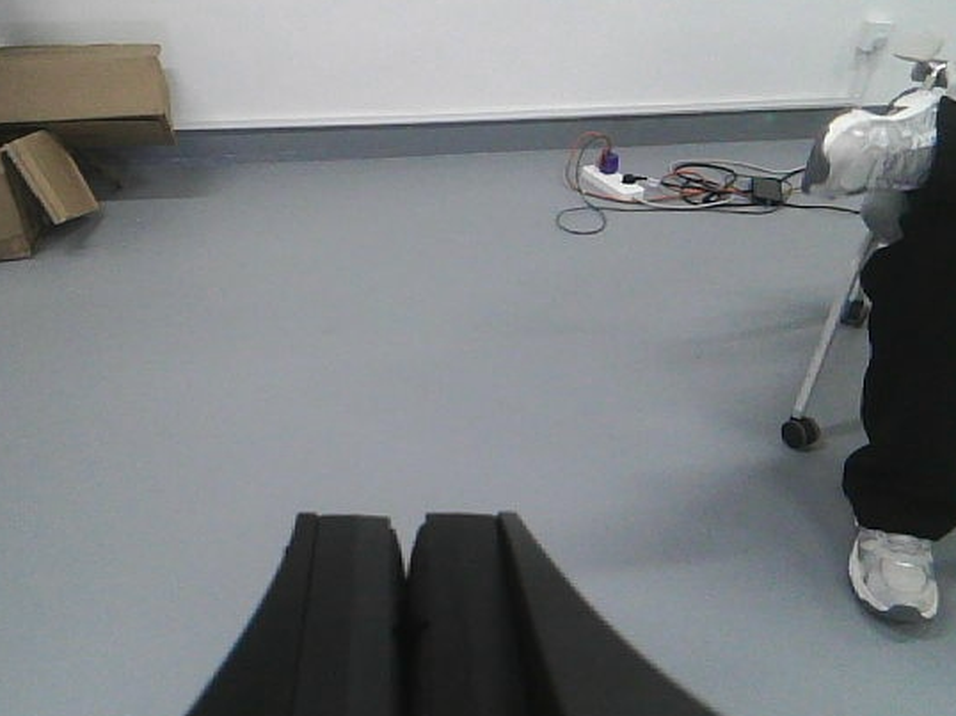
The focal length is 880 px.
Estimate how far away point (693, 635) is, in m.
1.24
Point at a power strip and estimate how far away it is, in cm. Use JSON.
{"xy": [606, 185], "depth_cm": 251.4}
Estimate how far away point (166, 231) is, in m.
2.28
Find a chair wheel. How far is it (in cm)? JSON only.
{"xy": [800, 430], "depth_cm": 156.8}
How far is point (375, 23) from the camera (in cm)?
251.1
